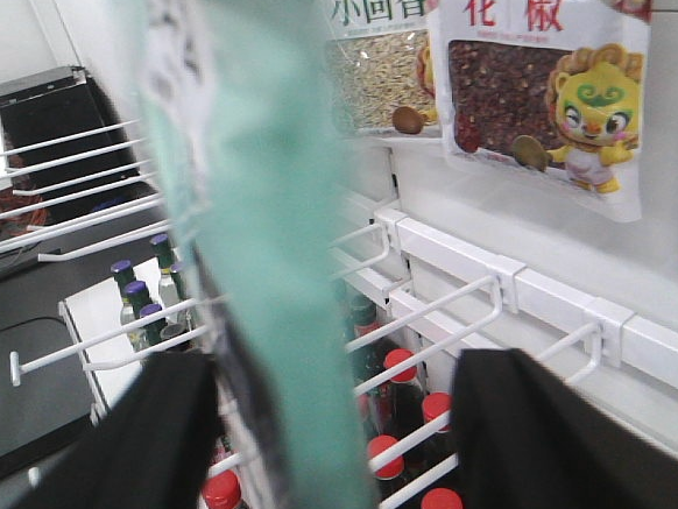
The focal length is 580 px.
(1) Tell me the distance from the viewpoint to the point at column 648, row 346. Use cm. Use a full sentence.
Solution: The distance from the camera to the point at column 648, row 346 is 34.6 centimeters.
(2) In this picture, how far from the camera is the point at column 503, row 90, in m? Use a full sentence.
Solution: The camera sees the point at column 503, row 90 at a depth of 0.312 meters.
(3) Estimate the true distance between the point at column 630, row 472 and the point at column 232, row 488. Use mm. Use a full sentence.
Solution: Going straight from the point at column 630, row 472 to the point at column 232, row 488 covers 467 millimeters.
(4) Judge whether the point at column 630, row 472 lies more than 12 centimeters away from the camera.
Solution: no
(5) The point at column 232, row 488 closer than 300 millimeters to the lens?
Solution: no
